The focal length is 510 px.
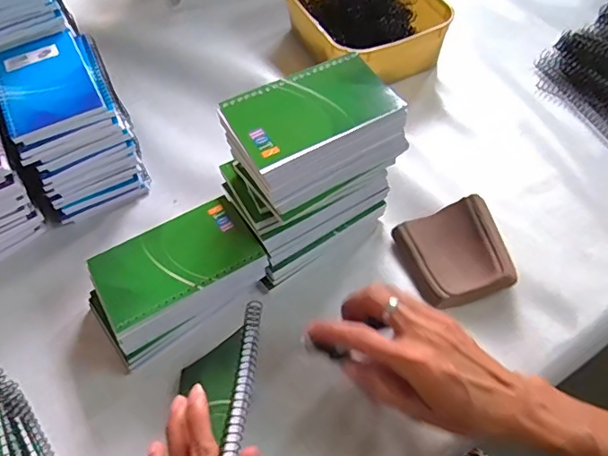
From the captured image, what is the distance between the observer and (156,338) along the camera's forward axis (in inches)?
17.26

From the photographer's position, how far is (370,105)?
0.403 meters

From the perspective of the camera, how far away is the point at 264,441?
389 millimetres

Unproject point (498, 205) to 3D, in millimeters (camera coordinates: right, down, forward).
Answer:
(192, -22, 505)

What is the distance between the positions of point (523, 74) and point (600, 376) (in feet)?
3.017

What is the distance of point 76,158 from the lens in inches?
18.94

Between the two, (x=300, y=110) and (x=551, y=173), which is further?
(x=551, y=173)

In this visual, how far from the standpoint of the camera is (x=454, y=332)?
13.89 inches

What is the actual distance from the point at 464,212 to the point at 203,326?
0.841 feet

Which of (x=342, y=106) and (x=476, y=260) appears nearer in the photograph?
(x=342, y=106)

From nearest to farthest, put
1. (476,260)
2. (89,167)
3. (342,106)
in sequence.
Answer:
(342,106), (476,260), (89,167)

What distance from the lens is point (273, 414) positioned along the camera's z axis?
396 mm

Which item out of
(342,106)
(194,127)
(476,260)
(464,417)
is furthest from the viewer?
(194,127)

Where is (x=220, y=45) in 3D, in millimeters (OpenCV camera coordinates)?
(-111, -242, 671)

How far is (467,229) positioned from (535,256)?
0.068m

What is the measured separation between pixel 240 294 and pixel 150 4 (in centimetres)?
49.4

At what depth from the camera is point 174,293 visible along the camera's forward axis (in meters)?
0.416

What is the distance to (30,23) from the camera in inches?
19.90

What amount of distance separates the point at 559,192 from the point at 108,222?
1.499 feet

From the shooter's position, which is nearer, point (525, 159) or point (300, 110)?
point (300, 110)

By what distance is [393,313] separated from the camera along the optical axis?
346 millimetres

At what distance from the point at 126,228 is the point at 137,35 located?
0.310 meters

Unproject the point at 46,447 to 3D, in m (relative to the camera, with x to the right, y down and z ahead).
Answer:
(-0.195, 0.166, 0.399)
